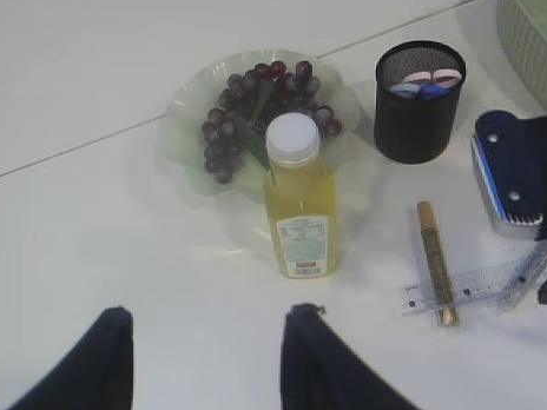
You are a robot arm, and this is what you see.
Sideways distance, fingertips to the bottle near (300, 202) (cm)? Right: 8.1 centimeters
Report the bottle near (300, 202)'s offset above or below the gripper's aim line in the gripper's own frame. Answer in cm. Down: 10.3 centimeters
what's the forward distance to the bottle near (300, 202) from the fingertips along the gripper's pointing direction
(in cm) 33.9 centimeters
